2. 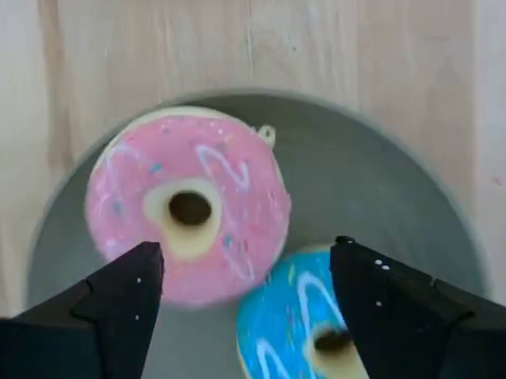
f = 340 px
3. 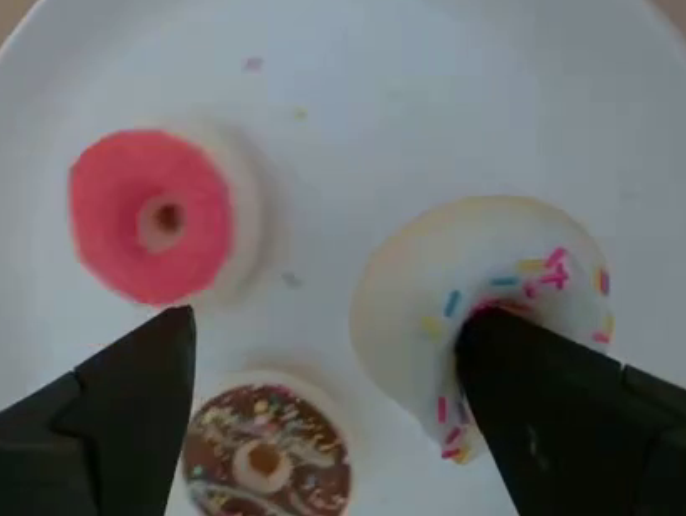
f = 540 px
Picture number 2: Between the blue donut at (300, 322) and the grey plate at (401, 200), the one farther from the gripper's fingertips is the grey plate.
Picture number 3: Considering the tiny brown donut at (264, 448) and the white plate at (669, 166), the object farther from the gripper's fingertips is the white plate.
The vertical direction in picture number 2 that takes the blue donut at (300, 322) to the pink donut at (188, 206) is up.
